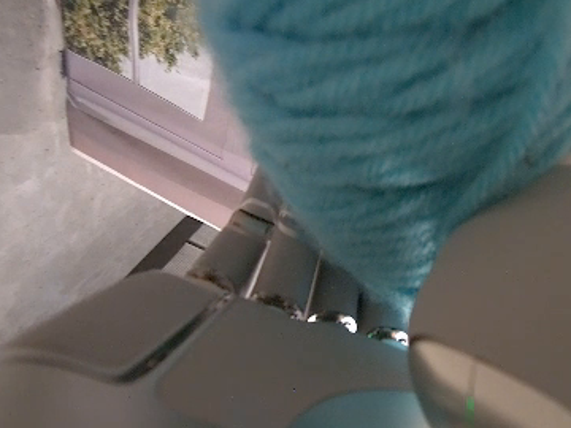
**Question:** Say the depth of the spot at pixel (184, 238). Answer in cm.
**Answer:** 170.4 centimetres

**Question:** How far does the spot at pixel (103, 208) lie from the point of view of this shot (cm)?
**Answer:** 118.4 centimetres

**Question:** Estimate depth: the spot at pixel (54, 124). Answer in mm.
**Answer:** 869 millimetres

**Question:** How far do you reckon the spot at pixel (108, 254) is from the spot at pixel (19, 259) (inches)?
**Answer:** 13.7 inches

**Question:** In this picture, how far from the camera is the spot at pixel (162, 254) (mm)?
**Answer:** 1604 millimetres

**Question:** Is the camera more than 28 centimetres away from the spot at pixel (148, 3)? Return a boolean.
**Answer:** True

